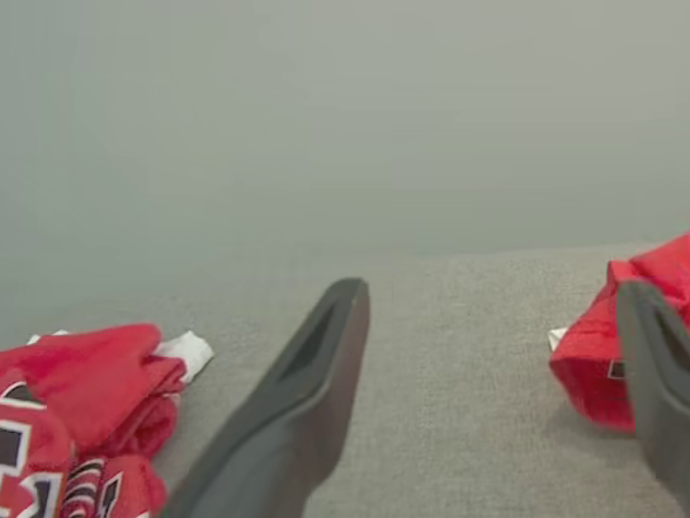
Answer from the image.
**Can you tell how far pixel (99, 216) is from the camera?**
772 millimetres.

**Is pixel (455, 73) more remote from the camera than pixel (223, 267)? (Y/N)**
N

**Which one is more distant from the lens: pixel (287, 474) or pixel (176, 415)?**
pixel (176, 415)

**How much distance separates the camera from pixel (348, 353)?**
Pixel (348, 353) sits about 92 millimetres away.

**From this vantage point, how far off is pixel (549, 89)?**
The depth is 620 millimetres.

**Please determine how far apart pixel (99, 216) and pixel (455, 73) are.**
The distance is about 439 millimetres.

